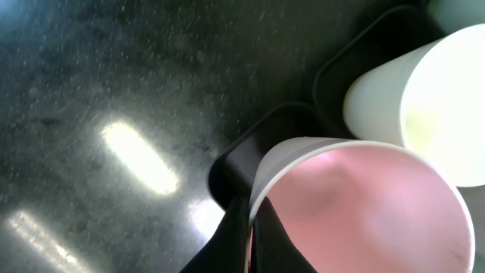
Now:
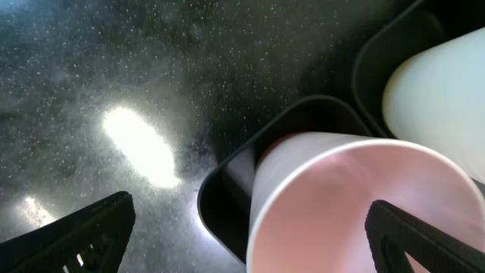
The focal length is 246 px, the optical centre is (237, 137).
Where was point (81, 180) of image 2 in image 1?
[108, 172]
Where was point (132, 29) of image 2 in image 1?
[152, 55]
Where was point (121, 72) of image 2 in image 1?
[143, 87]
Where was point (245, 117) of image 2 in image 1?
[238, 121]
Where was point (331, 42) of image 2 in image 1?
[303, 64]
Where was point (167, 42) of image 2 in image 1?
[179, 64]
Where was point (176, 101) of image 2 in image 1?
[185, 109]
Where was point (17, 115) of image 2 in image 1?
[60, 121]
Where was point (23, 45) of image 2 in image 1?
[68, 67]
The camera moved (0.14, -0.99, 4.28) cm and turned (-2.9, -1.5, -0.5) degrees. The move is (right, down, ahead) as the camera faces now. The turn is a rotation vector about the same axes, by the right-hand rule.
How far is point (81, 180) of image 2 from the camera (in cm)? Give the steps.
Match in image 1: (108, 172)
Lens distortion: small
With the camera's turn undone = (108, 172) rotated by (2.9, 1.5, 0.5) degrees = (117, 158)
Disparity in x = 117 - 81 = 36 px
Pixels from centre = 117 - 237 = -120 px
Depth = (focal length × move right - pixels from centre × move ahead) / disparity = (246 × 0.14 - (-120) × 4.28) / 36 = (34.44 - (-513.6)) / 36 = 548.04 / 36 = 15.2 cm
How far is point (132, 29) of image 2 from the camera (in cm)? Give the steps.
Match in image 1: (152, 55)
Lens distortion: small
With the camera's turn undone = (152, 55) rotated by (2.9, 1.5, 0.5) degrees = (158, 41)
Disparity in x = 158 - 132 = 26 px
Pixels from centre = 158 - 237 = -79 px
Depth = (focal length × move right - pixels from centre × move ahead) / disparity = (246 × 0.14 - (-79) × 4.28) / 26 = (34.44 - (-338.12)) / 26 = 372.56 / 26 = 14.3 cm
